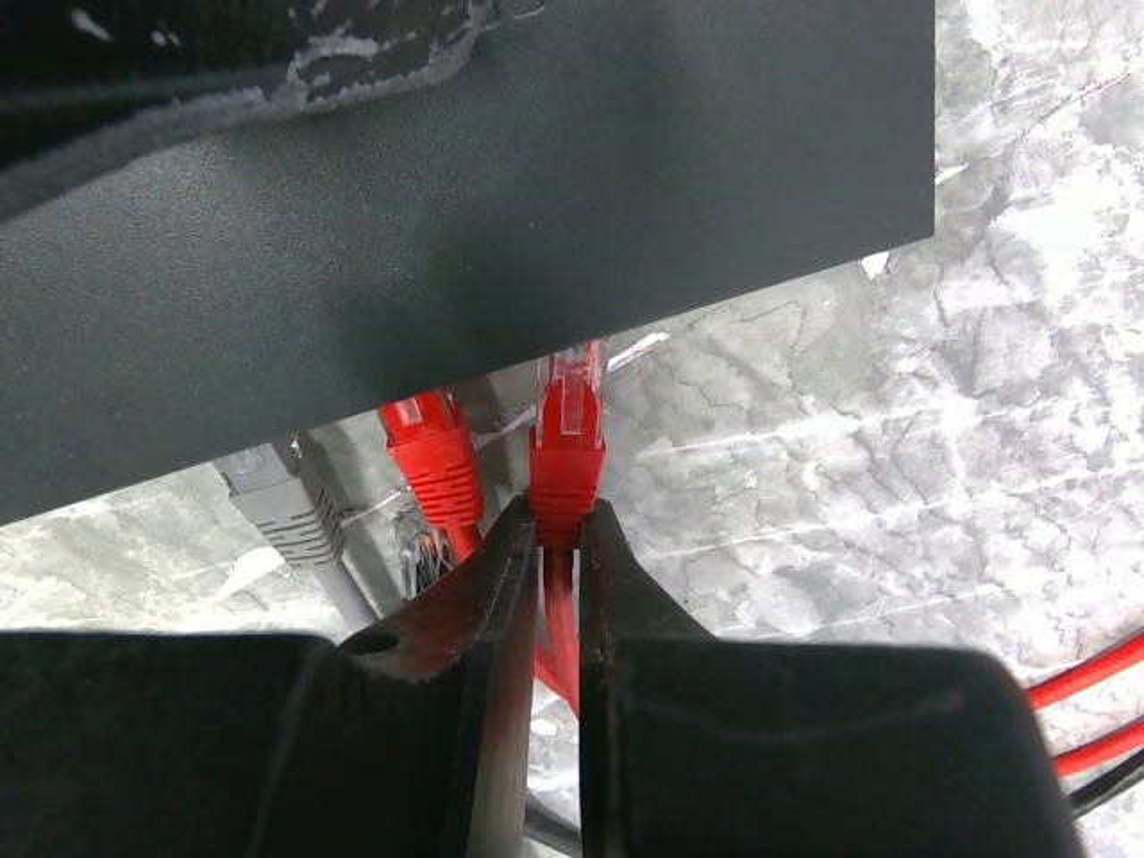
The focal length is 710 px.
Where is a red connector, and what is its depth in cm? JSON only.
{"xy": [431, 445], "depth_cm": 12.3}
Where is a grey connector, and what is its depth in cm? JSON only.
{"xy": [279, 492], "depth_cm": 12.2}
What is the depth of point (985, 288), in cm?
14.1
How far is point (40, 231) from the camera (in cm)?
8.7
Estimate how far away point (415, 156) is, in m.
0.089
